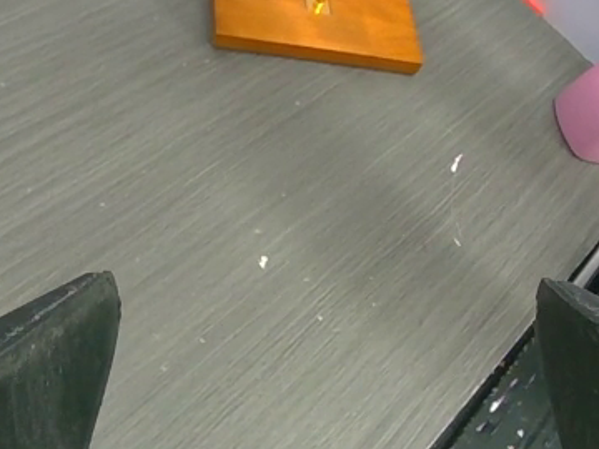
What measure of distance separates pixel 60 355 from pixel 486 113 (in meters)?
0.681

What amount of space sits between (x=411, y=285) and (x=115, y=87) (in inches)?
11.97

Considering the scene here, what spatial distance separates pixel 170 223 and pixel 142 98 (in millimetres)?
122

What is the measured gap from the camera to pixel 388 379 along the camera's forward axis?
1.850ft

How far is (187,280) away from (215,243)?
0.039m

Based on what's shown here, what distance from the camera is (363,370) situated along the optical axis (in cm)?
56.2

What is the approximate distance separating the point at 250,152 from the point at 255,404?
0.718 ft

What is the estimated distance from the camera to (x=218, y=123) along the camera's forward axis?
0.631 m

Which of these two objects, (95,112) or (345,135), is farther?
(345,135)

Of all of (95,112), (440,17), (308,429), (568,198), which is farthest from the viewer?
(440,17)

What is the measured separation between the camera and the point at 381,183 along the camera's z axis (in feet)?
2.149

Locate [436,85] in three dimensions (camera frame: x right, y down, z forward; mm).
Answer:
(144, -145, 740)

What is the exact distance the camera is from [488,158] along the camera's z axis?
28.07 inches

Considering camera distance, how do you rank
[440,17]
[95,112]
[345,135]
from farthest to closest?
[440,17] → [345,135] → [95,112]

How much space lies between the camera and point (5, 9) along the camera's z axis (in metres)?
0.622

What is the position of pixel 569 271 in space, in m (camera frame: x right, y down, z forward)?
(0.258, 0.045, 0.674)

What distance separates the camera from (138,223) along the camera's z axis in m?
0.563

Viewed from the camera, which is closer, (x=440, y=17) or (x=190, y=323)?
(x=190, y=323)

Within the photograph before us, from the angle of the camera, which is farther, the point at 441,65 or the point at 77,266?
the point at 441,65

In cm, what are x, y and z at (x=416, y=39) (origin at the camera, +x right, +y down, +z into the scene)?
(12.3, -19.3, 73.4)

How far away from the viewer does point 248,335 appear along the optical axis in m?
0.546

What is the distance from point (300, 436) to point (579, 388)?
42.4 cm

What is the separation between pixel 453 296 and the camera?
61.9cm
